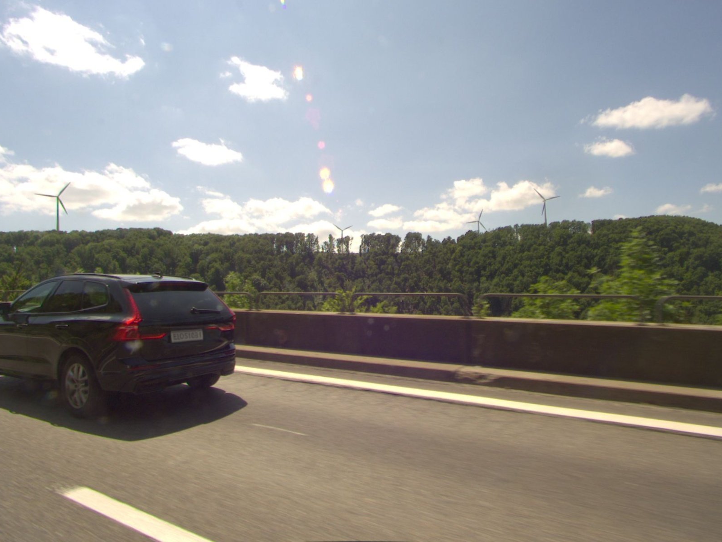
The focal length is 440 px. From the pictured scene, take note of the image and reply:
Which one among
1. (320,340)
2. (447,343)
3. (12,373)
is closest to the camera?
(12,373)

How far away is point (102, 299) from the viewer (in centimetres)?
505

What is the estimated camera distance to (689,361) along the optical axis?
226 inches

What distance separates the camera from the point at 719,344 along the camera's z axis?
5600mm

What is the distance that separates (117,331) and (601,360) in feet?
20.4

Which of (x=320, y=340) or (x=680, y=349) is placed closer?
(x=680, y=349)

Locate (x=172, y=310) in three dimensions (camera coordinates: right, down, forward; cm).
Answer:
(-205, 42, 479)

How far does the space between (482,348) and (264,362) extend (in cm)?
408

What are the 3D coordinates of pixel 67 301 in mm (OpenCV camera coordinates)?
(-3598, 352, 5385)

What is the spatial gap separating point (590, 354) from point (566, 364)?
34 cm

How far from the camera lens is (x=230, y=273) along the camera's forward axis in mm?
18687

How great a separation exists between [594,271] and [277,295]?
494 inches

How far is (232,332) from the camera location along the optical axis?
541cm

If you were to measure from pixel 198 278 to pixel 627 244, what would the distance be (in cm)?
1015

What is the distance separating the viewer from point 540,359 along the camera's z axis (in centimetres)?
667

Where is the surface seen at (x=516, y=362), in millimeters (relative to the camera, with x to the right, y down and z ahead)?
(2383, 1355, 6815)

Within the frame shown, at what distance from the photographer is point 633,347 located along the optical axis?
239 inches

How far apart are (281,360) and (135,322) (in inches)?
156

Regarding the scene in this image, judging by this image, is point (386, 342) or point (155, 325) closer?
point (155, 325)

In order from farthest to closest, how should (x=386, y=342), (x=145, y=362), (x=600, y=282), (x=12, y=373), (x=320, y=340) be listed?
(x=600, y=282)
(x=320, y=340)
(x=386, y=342)
(x=12, y=373)
(x=145, y=362)

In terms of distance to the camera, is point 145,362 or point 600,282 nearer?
point 145,362

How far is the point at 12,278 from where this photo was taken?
28109 millimetres

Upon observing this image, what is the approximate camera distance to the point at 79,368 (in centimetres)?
497
